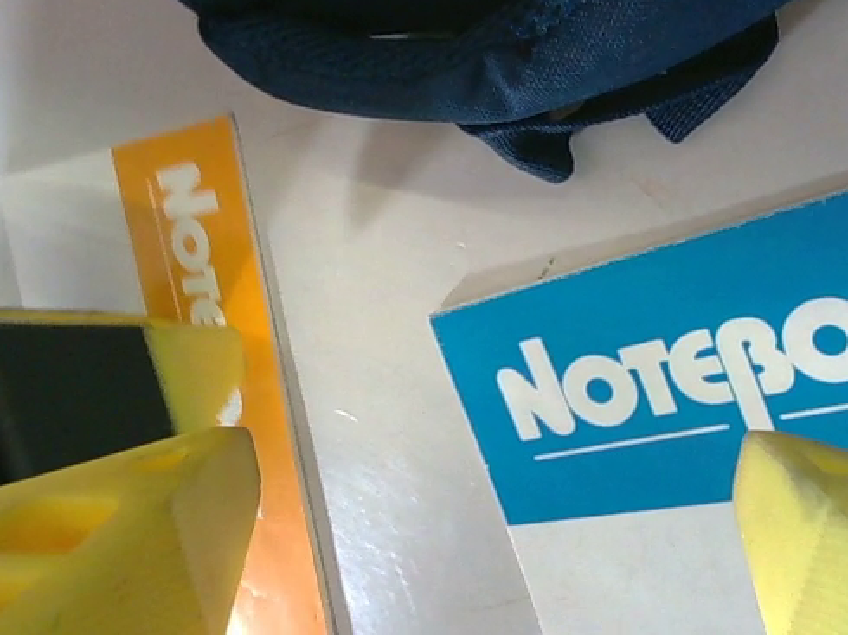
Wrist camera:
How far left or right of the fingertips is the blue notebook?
right: 2in
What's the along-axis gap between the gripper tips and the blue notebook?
about 2in
